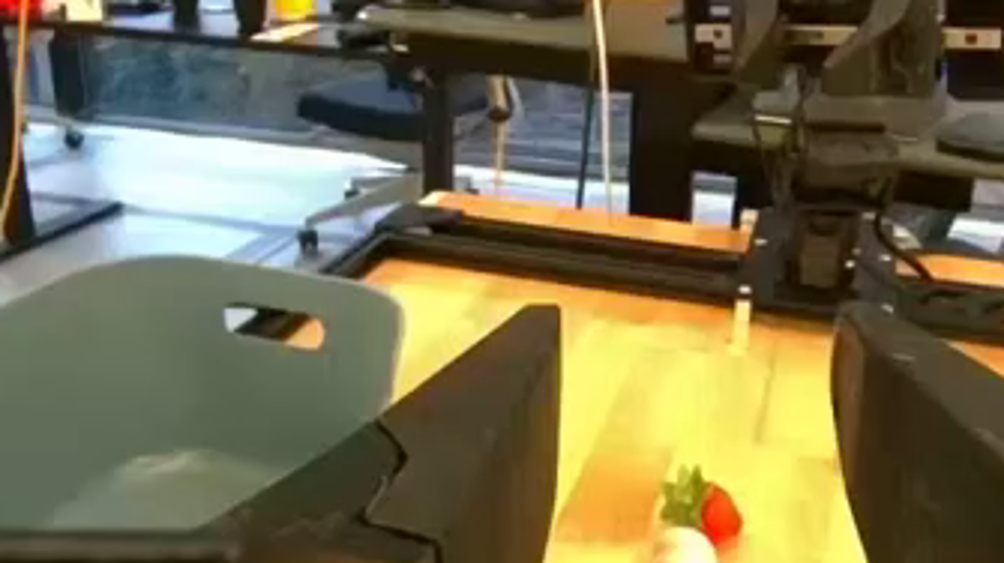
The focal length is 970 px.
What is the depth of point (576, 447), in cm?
58.4
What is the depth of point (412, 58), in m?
1.195
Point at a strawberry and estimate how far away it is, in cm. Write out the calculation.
Location: (702, 507)
Opposite edges: (669, 486), (736, 536)
Size in the image = √((736 − 669)² + (536 − 486)²) = 84 px
Physical size ≈ 4.2 cm
Depth = focal length × physical size / size in the image = 970 × 4.2 / 84 = 48.5 cm
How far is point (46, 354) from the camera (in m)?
0.479
